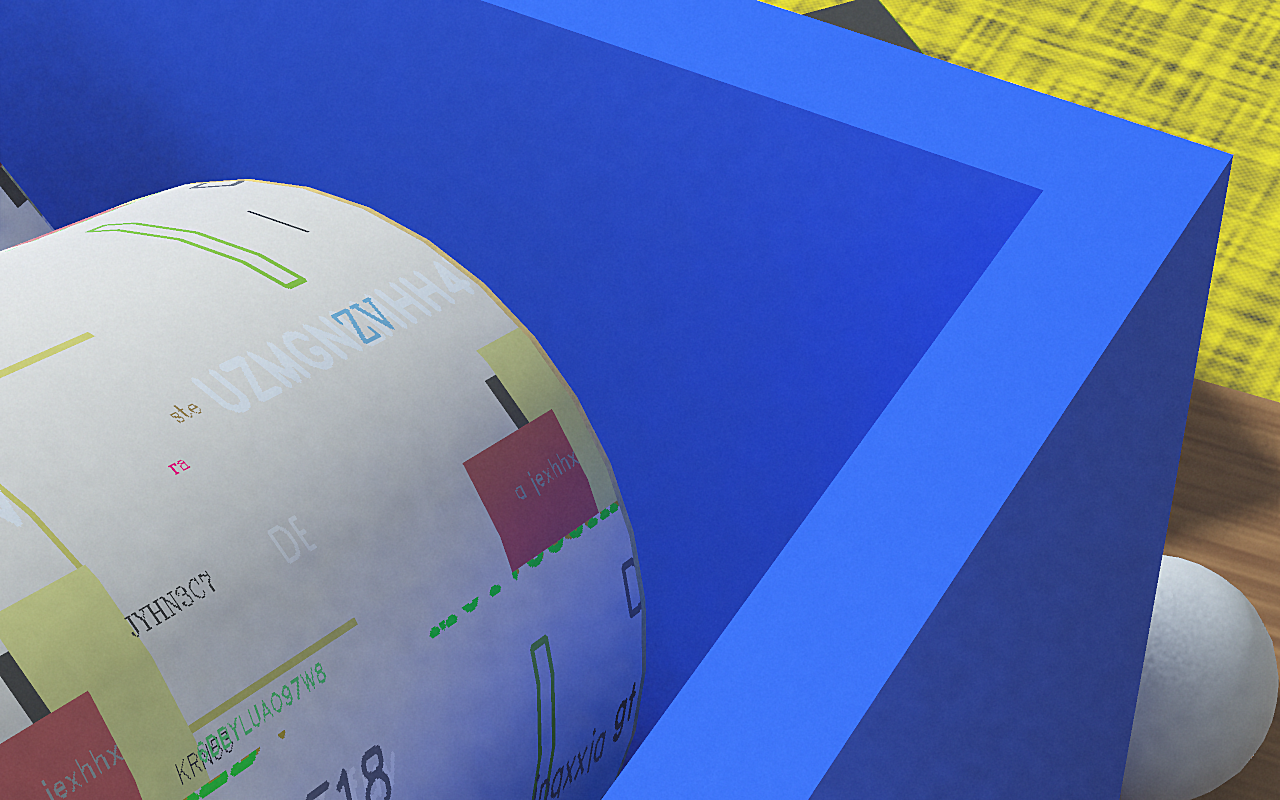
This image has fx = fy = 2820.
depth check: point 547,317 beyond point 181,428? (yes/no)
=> yes
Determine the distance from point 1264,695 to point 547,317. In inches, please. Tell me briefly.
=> Around 4.1 in.
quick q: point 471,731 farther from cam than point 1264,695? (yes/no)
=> no
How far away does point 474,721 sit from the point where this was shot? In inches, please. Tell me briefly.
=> Depth: 8.8 in.
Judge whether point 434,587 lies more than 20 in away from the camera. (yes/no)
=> no
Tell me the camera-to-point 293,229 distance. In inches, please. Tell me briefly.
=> The camera is 9.5 in from point 293,229.
